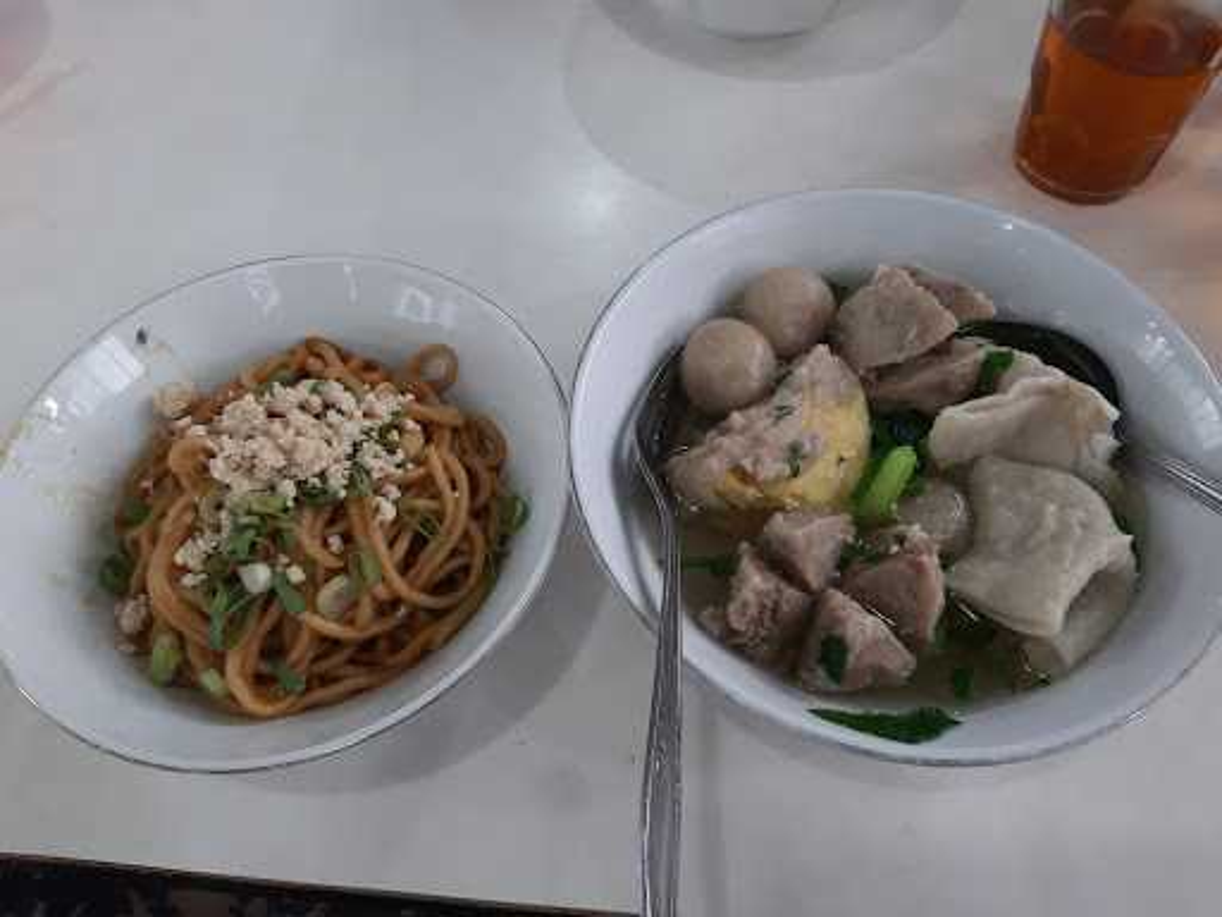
How distant is the spot at (3, 598) from the spot at (385, 361)? (in millimeters) A rough figure will do. Leave out the unit. 138
what is distance of the spot at (385, 361) to the camera
(in millimeters) A rough figure will do. Leave out the unit. 476
What distance is the white meatball at (788, 309) from the camera at? (in millimeters) A rough figure will do. Leave out the unit. 443
Is the camera closer to the spot at (215, 237) than to the meatball at (726, 366)? No.
Work out how far the white dumpling at (1034, 545) is from the spot at (151, 552). (in millimeters) A rough figure will do. Leave out the unit. 253
From the camera, how far is the white dumpling at (1034, 545)? (in millimeters) A rough figure will do. Leave out the unit. 406
What distance is the spot at (151, 552) from the camera at? (in millimeters) A rough figure will do. Leave out the unit. 429
How far is the spot at (3, 598) from where the picture was taken? (in millimeters) A rough figure will do. Leave out the unit. 404
